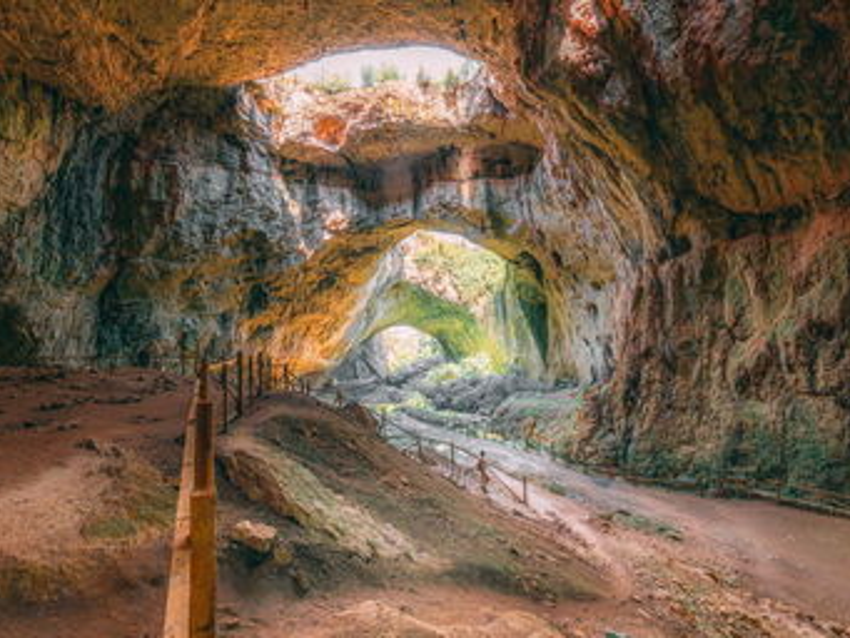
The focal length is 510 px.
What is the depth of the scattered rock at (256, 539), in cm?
386.1
